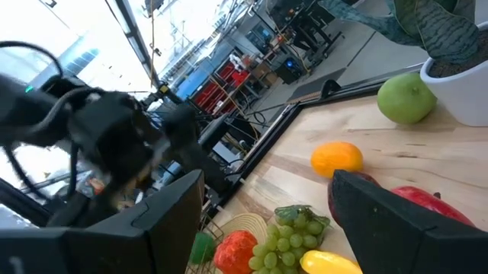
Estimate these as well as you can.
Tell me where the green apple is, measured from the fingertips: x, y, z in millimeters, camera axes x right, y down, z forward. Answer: [209, -72, 227]
